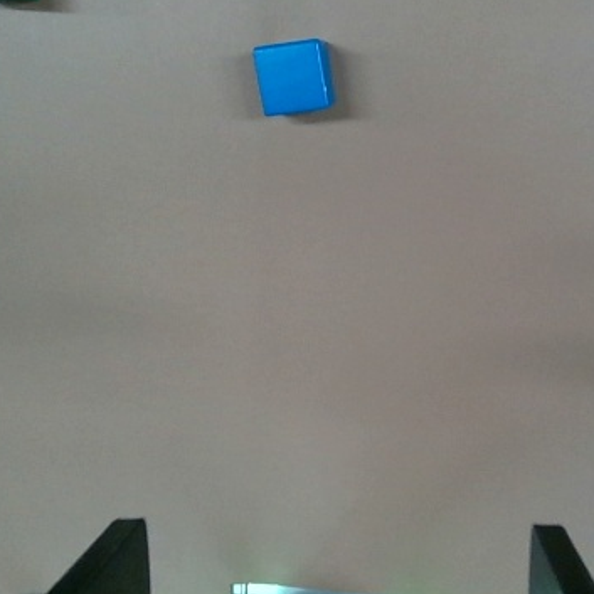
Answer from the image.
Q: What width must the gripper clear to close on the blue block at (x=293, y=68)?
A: 5.4 cm
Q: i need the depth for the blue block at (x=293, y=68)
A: 48.2 cm
